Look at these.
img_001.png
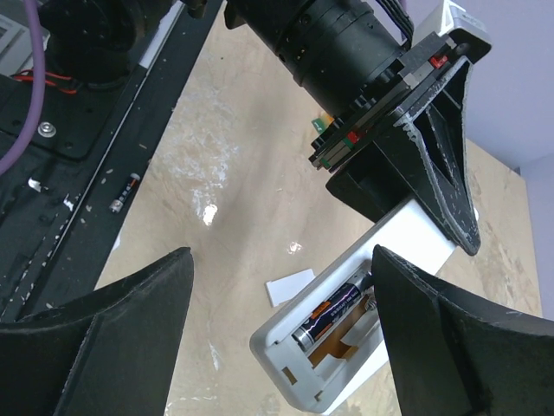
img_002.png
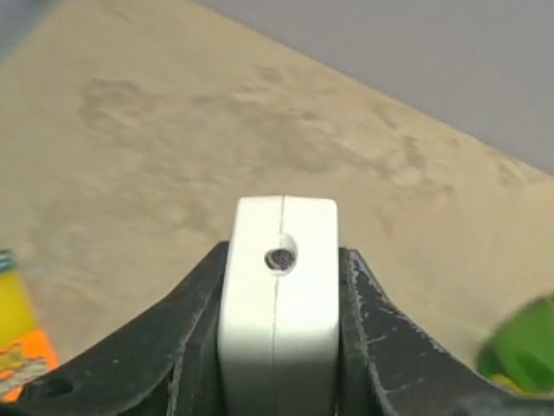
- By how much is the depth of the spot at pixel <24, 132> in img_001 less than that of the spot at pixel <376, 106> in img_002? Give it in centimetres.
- 47.8 centimeters.
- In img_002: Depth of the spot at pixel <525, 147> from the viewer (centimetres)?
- 75.9 centimeters.
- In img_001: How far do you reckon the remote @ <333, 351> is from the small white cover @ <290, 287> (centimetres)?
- 24.0 centimeters.
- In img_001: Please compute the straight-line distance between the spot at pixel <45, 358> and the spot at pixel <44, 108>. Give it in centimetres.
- 31.4 centimeters.
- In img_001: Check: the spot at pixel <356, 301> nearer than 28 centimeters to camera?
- Yes.
